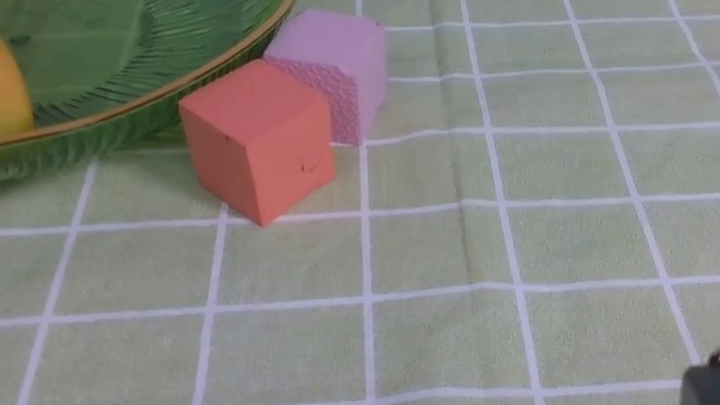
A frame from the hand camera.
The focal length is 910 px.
**Question:** Please check if the orange cube near x=256, y=117's width goes beyond 1 inch.
A) Yes
B) No
**Answer:** A)

**Question:** How far from the camera would you say the orange cube near x=256, y=117 is?
A) 12.4 inches
B) 49.3 inches
C) 24.7 inches
**Answer:** A)

